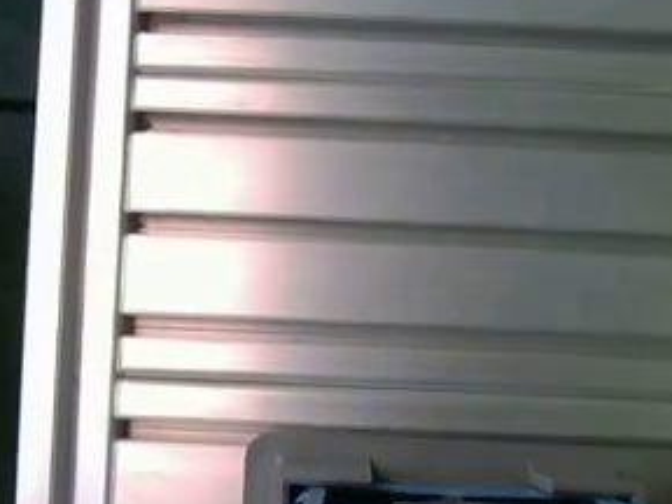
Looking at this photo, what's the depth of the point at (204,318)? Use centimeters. Approximately 35.9 cm
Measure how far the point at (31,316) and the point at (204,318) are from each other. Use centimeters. Approximately 6.7 cm
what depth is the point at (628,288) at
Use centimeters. Approximately 35.6 cm
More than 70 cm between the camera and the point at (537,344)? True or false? False
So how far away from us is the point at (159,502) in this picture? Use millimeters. Approximately 349 mm
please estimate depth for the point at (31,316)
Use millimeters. Approximately 359 mm
